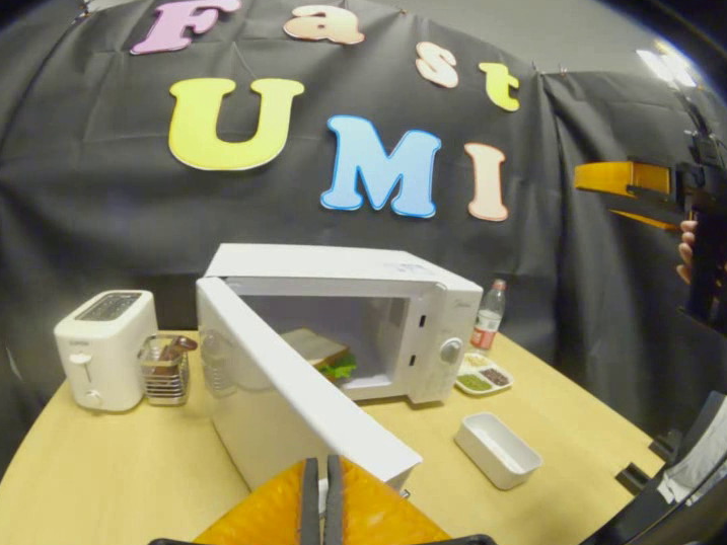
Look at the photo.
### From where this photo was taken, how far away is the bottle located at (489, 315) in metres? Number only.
0.812

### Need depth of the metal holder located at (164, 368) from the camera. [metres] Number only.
0.452

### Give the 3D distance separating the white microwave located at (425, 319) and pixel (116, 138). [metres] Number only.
0.853

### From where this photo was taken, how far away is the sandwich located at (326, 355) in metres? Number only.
0.594

